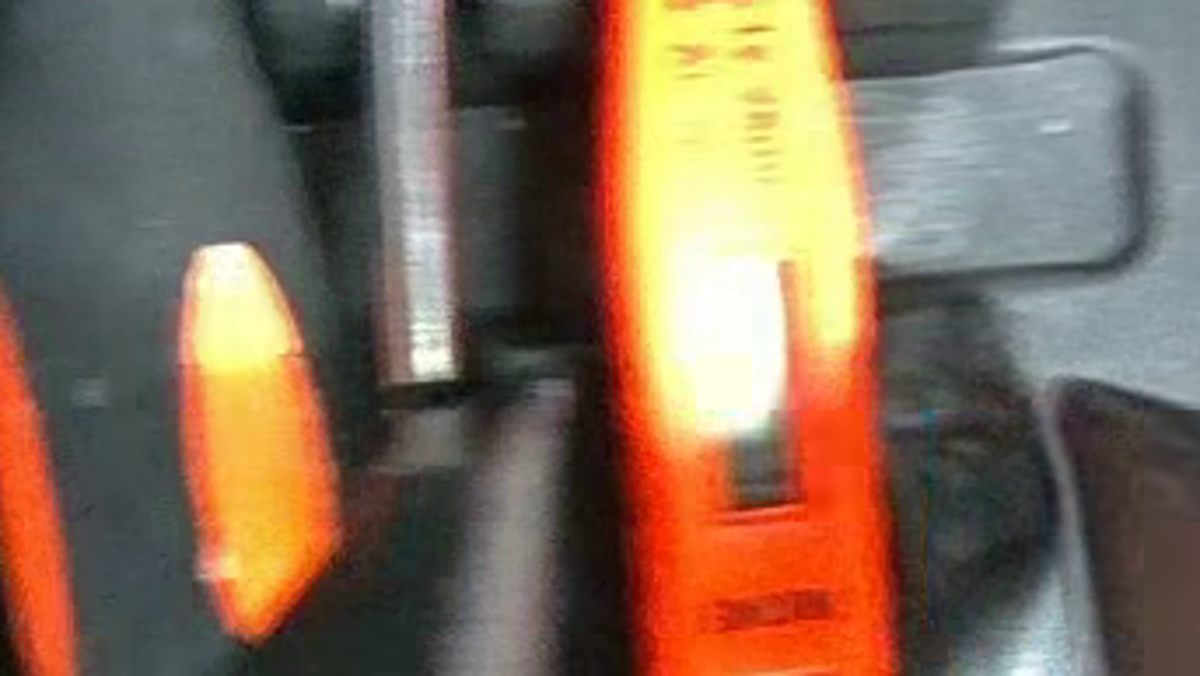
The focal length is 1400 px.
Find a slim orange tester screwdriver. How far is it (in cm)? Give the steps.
Pixel: (739, 274)
Opposite edges: (606, 267), (864, 249)
Size in the image = sqrt((864 - 606)^2 + (267 - 249)^2) = 259 px
Physical size: about 1.8 cm
Distance from the camera = focal length * physical size / size in the image = 1400 * 1.8 / 259 = 9.7 cm
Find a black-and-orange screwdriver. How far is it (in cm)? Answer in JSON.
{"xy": [148, 309], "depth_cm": 9.0}
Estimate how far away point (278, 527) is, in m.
0.092
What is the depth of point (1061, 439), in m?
0.111
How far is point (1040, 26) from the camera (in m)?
0.116
